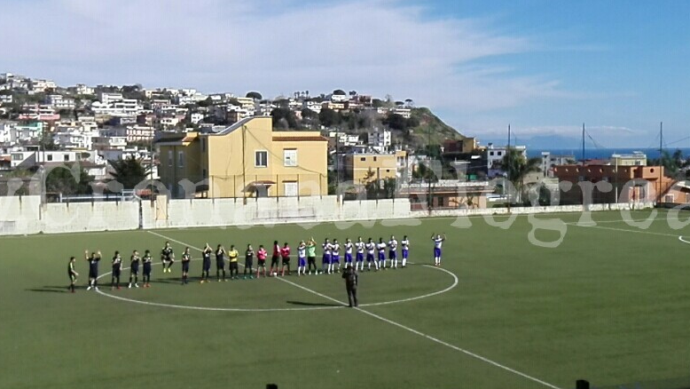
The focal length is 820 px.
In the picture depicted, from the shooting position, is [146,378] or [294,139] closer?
[146,378]

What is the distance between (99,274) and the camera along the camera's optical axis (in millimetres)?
28939

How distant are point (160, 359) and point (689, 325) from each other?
1260 centimetres

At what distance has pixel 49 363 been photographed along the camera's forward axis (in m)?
16.3

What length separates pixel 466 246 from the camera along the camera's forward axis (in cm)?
3728

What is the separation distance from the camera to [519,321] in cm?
2077

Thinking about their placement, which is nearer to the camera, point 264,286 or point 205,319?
point 205,319

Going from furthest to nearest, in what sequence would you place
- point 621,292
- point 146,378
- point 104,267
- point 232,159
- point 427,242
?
point 232,159
point 427,242
point 104,267
point 621,292
point 146,378

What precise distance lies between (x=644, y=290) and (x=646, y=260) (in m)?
7.54

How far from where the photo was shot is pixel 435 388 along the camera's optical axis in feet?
47.8

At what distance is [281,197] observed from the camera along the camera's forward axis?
166ft

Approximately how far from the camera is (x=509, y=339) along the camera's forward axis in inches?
735

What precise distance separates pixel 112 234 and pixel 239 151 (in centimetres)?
1713

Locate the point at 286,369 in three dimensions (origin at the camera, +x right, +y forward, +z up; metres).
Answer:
(-1.13, 15.84, -3.40)

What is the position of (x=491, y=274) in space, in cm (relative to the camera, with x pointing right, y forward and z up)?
(506, 2871, -278)

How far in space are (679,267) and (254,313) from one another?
1685cm

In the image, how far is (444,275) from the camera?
28.7 meters

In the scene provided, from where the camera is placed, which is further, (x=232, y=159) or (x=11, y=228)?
(x=232, y=159)

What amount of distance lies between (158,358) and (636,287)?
51.9 feet

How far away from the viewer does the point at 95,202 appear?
44897 mm

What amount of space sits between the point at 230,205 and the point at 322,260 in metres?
18.1

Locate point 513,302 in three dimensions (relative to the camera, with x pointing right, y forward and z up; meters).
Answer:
(4.72, 23.40, -3.04)

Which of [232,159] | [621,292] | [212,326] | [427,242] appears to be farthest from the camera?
[232,159]
